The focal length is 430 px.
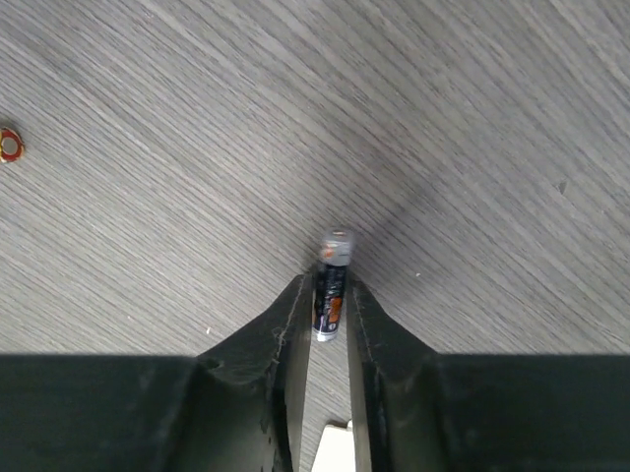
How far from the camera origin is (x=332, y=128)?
0.411 ft

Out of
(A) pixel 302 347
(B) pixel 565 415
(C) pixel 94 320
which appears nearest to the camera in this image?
(B) pixel 565 415

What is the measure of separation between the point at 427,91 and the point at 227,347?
85 mm

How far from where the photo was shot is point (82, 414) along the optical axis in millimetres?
32

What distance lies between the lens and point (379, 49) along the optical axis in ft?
0.371

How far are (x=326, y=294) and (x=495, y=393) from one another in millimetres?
115

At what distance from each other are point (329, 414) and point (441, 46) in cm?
15.0

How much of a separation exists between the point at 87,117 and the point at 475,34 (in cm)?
11.7

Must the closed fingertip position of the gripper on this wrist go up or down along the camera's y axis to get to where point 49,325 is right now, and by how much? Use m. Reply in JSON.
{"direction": "down", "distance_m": 0.021}

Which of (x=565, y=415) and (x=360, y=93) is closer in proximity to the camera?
(x=565, y=415)

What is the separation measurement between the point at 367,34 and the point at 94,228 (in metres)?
0.115

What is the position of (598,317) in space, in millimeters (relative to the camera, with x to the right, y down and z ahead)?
(98, 28, 141)

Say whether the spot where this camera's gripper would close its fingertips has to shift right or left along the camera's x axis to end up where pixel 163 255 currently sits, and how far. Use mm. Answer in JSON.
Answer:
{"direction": "left", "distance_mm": 59}

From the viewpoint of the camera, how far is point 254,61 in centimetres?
12.0

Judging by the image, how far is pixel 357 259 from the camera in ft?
0.475

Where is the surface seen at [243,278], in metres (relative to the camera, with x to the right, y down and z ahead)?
(-0.026, 0.016, 0.156)

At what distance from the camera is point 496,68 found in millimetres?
110

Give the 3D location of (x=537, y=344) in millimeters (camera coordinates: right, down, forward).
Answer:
(81, 40, 150)

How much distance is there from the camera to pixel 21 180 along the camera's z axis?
0.151m

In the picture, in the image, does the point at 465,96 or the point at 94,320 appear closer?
the point at 465,96

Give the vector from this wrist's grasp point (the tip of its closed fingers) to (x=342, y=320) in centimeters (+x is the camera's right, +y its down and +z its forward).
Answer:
(0.6, 1.4, 0.8)

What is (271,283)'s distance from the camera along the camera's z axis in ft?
0.510

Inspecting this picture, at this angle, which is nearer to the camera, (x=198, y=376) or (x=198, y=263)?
(x=198, y=376)

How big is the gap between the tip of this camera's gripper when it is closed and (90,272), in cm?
9.2

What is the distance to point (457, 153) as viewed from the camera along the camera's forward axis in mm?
123

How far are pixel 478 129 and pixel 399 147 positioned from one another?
2.3cm

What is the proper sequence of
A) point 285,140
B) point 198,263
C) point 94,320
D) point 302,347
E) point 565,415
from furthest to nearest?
1. point 94,320
2. point 198,263
3. point 285,140
4. point 302,347
5. point 565,415
